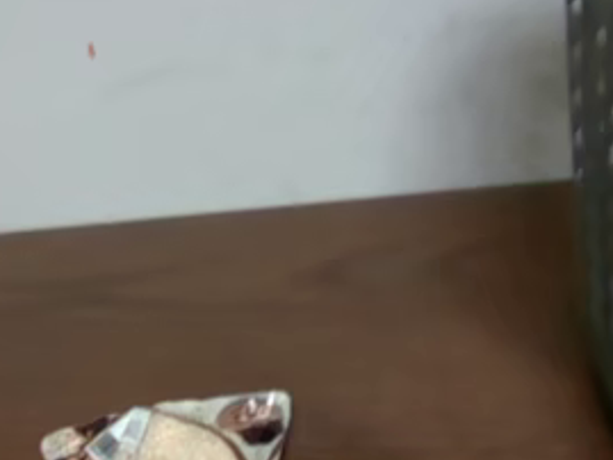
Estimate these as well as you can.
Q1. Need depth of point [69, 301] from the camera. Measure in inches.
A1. 23.1 inches

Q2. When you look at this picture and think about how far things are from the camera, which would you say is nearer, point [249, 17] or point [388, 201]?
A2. point [249, 17]

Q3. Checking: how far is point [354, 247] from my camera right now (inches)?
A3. 23.6 inches

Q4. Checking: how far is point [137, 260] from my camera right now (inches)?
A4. 24.5 inches

